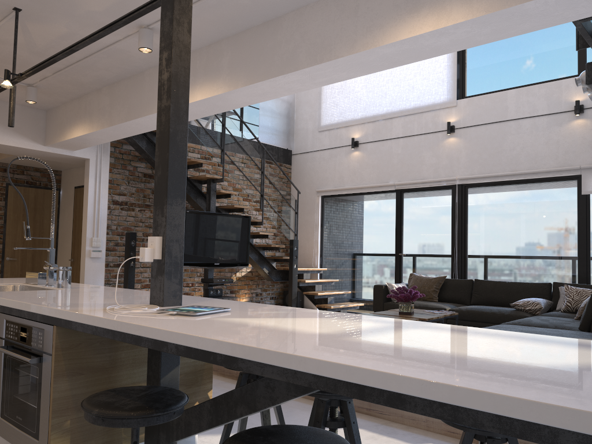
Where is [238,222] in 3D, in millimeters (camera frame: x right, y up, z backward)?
(-831, 110, -7406)

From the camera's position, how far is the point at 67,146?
631 centimetres

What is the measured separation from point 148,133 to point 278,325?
571cm

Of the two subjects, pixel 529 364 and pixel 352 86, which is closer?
pixel 529 364

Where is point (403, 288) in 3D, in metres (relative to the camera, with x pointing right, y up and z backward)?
(1.13, -0.62, -5.40)

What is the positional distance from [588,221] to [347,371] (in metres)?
6.41

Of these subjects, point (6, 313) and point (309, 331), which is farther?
point (6, 313)

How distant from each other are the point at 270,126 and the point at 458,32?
652 cm

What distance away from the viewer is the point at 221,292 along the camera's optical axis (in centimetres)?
721

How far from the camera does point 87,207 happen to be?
22.1 feet

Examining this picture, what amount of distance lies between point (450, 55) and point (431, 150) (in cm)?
142

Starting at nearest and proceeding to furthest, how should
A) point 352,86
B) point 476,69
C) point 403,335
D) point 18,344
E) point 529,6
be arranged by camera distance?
1. point 403,335
2. point 18,344
3. point 529,6
4. point 476,69
5. point 352,86

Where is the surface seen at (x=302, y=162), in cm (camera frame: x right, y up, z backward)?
(11, 125, -955)

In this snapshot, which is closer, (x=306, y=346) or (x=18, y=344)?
(x=306, y=346)

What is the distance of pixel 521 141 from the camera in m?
6.94

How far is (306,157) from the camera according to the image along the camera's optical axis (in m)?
9.49

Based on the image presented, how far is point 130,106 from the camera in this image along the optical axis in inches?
198

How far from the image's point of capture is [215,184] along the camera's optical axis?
7305 millimetres

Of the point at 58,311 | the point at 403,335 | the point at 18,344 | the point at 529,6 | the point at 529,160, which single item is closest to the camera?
the point at 403,335

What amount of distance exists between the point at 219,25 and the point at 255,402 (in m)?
3.05

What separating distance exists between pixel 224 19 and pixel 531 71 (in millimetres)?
4930

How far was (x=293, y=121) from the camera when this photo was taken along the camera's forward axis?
9706 millimetres

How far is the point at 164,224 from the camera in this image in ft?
7.12
